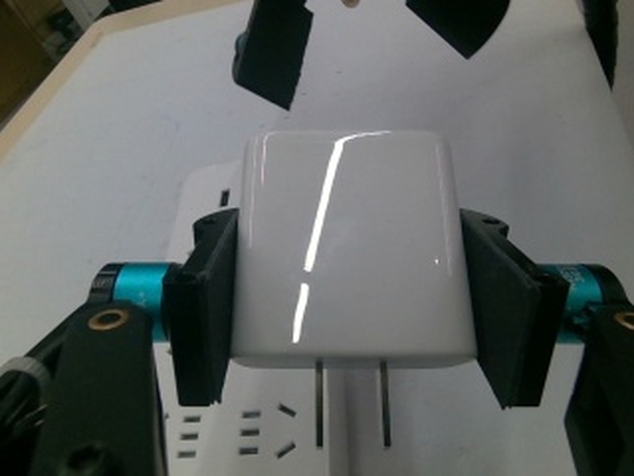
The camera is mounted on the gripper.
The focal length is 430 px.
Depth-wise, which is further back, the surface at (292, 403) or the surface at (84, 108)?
The surface at (84, 108)
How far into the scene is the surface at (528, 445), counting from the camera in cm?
15.9 cm
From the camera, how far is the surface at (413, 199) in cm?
8.6 cm
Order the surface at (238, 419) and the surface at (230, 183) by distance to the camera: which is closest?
The surface at (238, 419)
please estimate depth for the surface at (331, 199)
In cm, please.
8.6 cm
